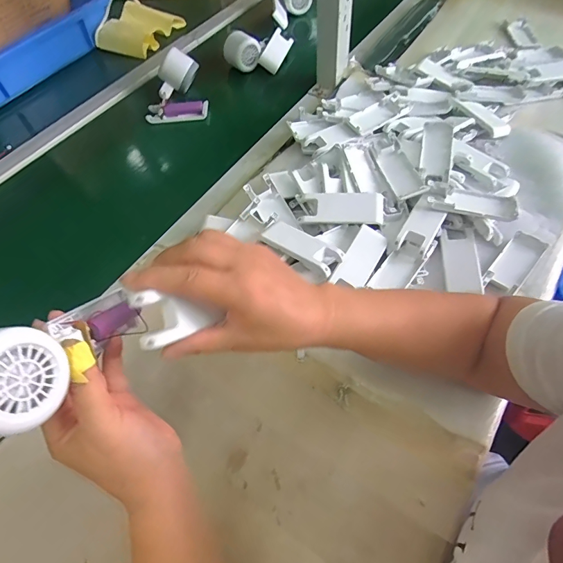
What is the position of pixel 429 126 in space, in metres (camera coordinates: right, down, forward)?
(0.203, -0.213, 0.536)

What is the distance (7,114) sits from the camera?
0.766m

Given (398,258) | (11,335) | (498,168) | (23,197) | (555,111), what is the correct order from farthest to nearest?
(23,197) > (555,111) > (498,168) > (398,258) > (11,335)

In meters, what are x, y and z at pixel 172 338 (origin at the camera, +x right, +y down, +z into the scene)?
(-0.075, 0.039, 0.269)

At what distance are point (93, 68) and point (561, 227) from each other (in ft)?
2.937

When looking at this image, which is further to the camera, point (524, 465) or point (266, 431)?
point (266, 431)

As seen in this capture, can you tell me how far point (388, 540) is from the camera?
33.4 cm

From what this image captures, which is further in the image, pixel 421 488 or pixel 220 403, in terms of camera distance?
pixel 220 403

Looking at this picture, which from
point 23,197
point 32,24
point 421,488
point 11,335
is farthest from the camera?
point 23,197

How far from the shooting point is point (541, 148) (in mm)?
564

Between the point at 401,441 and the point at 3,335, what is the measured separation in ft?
1.100

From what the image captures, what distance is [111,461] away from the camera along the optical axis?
0.243m

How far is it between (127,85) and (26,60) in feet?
0.610

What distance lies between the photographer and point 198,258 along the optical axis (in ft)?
0.861

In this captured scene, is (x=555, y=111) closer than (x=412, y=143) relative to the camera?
No

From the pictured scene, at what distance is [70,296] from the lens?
1.027 meters

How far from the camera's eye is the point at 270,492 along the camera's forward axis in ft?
1.168

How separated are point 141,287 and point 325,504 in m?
0.255

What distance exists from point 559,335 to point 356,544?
0.236m

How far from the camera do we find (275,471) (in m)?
0.366

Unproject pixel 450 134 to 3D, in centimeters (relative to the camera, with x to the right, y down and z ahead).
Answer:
(22.5, -19.6, 52.1)

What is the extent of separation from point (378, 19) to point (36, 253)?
100.1 cm

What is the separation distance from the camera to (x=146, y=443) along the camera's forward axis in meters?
0.253
